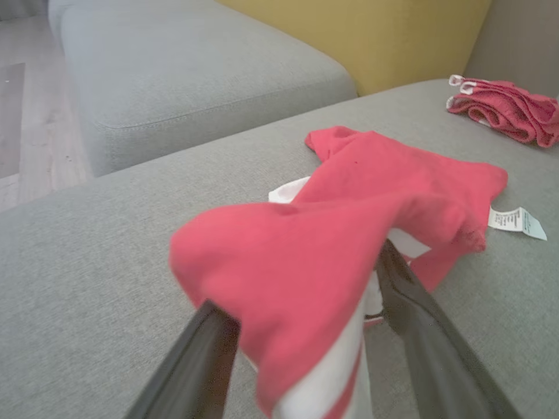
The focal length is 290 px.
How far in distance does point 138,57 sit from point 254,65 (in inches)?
9.57

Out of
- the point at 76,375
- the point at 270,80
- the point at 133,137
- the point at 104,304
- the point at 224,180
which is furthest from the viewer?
the point at 270,80

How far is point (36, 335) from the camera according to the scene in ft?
0.638

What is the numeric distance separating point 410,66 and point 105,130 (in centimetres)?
62.8

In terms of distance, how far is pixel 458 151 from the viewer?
0.327 meters

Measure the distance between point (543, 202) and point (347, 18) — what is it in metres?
0.618

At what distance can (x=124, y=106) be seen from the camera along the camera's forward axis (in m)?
0.516

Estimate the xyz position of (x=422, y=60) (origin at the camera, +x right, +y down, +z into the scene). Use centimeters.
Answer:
(32.8, -34.5, 62.8)

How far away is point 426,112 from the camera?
16.22 inches

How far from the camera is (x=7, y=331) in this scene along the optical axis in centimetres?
19.8

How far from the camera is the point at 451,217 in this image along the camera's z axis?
0.098 m

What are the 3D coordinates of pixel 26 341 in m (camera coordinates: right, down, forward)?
(-0.163, 0.085, 0.191)

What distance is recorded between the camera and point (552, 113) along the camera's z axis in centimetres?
30.6

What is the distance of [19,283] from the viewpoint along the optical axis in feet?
0.745

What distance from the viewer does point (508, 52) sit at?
0.646 metres

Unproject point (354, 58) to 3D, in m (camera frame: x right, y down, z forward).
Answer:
(0.185, -0.372, 0.693)

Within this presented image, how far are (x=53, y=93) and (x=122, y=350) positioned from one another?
1689 mm

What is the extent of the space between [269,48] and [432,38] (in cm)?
37.0

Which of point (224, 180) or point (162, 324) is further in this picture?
point (224, 180)

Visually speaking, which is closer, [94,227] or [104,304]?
[104,304]

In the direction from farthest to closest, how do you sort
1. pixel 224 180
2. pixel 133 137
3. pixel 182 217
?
pixel 133 137, pixel 224 180, pixel 182 217

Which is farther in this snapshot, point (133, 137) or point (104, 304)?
point (133, 137)

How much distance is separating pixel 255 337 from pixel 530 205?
12.88 inches
